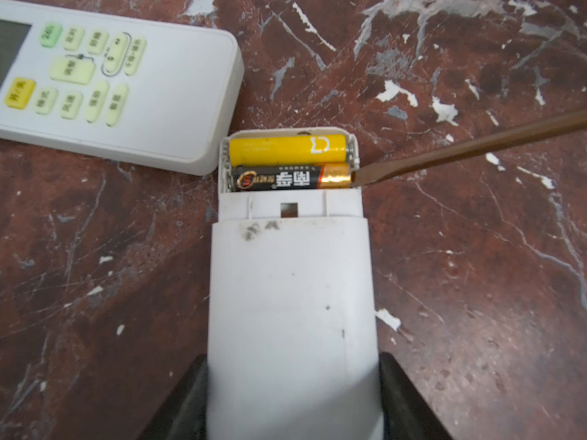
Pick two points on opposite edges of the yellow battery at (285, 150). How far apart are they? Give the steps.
True size: about 4.3 cm
Endpoints: (229, 151), (348, 149)
Size in pixels = sqrt((348 - 229)^2 + (151 - 149)^2) = 119 px
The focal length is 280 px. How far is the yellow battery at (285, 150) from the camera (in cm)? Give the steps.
Distance = focal length * true size / size in pixels = 280 * 4.3 / 119 = 10.1 cm
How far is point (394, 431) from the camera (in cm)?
7.9
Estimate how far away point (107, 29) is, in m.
0.116
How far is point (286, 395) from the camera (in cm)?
8.0
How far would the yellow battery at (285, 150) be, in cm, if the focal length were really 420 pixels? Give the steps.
Distance = focal length * true size / size in pixels = 420 * 4.3 / 119 = 15.2 cm
